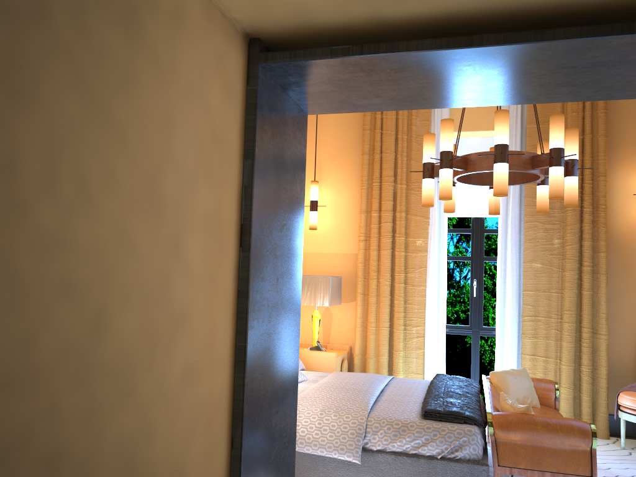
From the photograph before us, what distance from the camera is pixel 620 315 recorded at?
5.32 metres

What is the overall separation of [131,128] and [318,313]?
4522 mm

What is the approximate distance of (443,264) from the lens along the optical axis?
5701 millimetres

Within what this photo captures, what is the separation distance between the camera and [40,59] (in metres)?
0.97

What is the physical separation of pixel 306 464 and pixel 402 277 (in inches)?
102

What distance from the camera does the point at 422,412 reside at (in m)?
3.50

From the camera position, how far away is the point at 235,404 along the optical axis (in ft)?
5.88

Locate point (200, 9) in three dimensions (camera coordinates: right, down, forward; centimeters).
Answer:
(-33, -67, 153)

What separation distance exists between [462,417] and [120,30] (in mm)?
3029

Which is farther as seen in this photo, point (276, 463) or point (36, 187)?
point (276, 463)

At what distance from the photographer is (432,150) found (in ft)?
13.1

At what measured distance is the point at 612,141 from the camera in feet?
17.8

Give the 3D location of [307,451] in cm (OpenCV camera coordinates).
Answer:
(-7, 126, 345)

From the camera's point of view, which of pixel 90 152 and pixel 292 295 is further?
pixel 292 295

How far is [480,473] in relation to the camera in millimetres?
3254

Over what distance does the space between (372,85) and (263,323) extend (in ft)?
3.10

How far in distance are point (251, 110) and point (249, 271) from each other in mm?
536

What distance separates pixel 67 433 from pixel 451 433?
108 inches

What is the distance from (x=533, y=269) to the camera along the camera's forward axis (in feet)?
17.8

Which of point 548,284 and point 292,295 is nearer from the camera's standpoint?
point 292,295

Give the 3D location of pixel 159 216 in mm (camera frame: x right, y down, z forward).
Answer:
(-389, -82, 1350)

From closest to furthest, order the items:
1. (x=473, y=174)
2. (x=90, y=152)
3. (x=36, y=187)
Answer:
(x=36, y=187)
(x=90, y=152)
(x=473, y=174)

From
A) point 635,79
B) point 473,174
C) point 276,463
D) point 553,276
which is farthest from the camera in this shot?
point 553,276
